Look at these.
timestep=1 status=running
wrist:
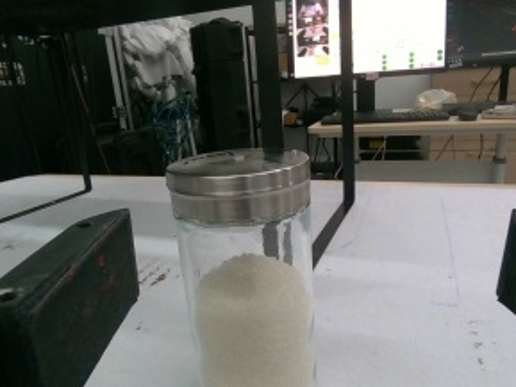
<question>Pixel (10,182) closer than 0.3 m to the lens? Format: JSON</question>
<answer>{"result": false}</answer>
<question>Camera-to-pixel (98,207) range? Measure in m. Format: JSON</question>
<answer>{"result_m": 0.5}</answer>
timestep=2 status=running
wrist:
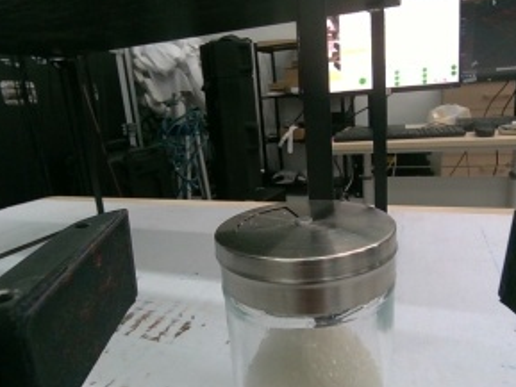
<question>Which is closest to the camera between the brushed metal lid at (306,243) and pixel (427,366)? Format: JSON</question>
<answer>{"result": "brushed metal lid at (306,243)"}</answer>
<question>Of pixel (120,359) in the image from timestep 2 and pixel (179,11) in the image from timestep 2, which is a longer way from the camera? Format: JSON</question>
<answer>{"result": "pixel (179,11) in the image from timestep 2"}</answer>
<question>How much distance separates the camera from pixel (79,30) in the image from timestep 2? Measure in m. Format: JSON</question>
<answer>{"result_m": 0.3}</answer>
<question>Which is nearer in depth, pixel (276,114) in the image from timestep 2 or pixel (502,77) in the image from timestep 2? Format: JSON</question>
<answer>{"result": "pixel (502,77) in the image from timestep 2"}</answer>
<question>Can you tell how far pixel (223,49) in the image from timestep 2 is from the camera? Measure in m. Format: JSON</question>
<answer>{"result_m": 2.4}</answer>
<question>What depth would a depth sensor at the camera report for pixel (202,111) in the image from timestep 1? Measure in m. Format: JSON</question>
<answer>{"result_m": 2.6}</answer>
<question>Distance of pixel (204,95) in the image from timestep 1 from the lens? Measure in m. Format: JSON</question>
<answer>{"result_m": 2.5}</answer>
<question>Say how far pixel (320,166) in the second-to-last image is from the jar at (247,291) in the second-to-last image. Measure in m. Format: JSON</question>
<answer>{"result_m": 3.2}</answer>
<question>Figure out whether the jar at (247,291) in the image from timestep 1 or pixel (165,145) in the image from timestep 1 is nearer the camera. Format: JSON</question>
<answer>{"result": "jar at (247,291) in the image from timestep 1"}</answer>
